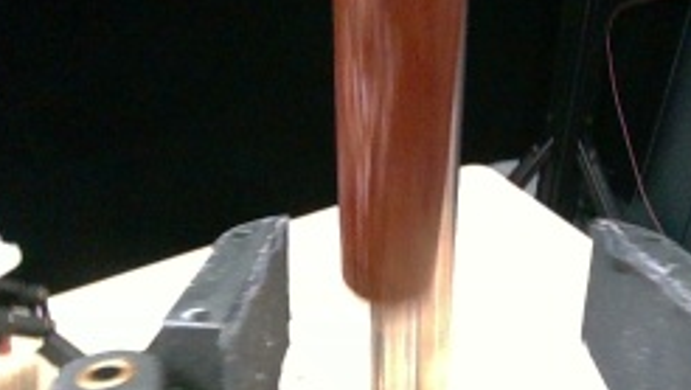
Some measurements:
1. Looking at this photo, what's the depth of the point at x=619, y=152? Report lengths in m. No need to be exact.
Approximately 1.46 m.
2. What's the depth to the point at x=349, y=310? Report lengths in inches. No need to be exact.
I'd estimate 20 in.
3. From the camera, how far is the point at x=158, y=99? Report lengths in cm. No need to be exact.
The depth is 111 cm.
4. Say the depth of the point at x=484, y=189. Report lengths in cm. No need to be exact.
Close to 65 cm.
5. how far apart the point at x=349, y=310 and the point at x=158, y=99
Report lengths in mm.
The distance is about 740 mm.
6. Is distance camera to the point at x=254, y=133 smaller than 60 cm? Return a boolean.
False
